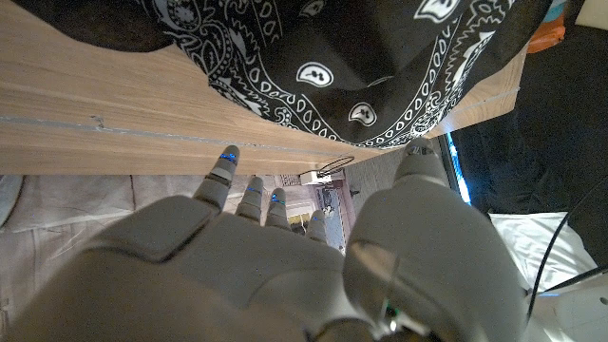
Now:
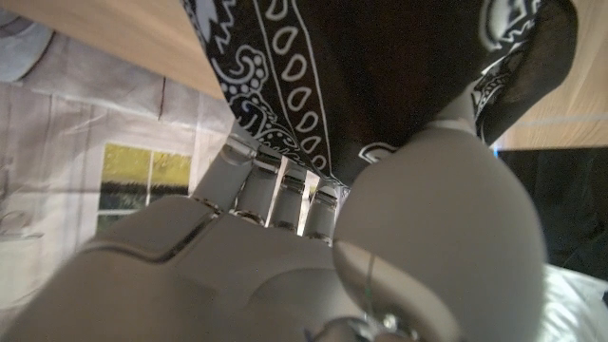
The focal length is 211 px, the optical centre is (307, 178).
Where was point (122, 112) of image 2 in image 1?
[99, 220]
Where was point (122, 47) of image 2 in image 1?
[88, 169]
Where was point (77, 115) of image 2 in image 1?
[59, 238]
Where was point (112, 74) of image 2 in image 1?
[83, 190]
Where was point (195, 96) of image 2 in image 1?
[162, 180]
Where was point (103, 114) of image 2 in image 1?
[82, 228]
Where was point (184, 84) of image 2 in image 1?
[150, 174]
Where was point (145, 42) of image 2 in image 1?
[109, 160]
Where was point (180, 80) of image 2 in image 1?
[145, 173]
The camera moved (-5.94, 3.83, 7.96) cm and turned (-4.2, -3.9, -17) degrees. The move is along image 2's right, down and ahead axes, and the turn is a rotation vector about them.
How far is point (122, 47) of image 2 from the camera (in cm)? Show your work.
In image 1: (88, 169)
Lens distortion: small, but non-square pixels can throw off triangulation
Depth ≈ 37.5 cm
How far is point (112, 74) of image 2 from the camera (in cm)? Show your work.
In image 1: (83, 190)
Lens distortion: small, but non-square pixels can throw off triangulation
Depth ≈ 41.6 cm
